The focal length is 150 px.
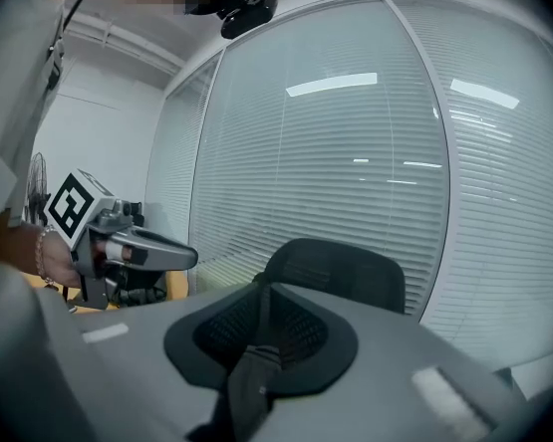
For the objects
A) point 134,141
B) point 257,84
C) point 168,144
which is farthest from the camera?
point 134,141

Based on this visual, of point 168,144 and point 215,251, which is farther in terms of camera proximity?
point 168,144

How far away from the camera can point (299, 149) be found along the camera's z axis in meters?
0.483

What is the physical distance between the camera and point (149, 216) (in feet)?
3.909

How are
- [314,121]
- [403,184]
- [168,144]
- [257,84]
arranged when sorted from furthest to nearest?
[168,144], [257,84], [314,121], [403,184]

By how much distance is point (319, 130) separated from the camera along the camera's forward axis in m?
0.445

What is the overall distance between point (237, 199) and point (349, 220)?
17.27 inches

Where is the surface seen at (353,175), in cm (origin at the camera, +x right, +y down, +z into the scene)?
(22.4, -12.9, 40.4)

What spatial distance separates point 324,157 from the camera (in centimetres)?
44.3

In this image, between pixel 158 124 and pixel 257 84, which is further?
pixel 158 124

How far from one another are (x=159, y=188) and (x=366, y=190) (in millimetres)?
1422

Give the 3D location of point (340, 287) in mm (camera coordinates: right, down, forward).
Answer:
(148, 154, 325)

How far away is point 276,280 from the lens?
1.324 ft

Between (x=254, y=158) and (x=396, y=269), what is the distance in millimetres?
575

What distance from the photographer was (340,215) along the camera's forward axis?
42.7cm

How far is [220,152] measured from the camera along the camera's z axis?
0.675 meters

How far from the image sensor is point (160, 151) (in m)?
1.084

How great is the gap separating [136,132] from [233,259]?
6.346ft

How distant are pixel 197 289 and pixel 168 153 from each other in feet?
3.474

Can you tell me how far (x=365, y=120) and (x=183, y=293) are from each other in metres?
1.013

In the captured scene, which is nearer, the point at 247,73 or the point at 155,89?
the point at 247,73

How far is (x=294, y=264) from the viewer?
0.388 m

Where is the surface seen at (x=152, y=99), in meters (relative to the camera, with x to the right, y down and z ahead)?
(-1.547, -1.541, 1.191)
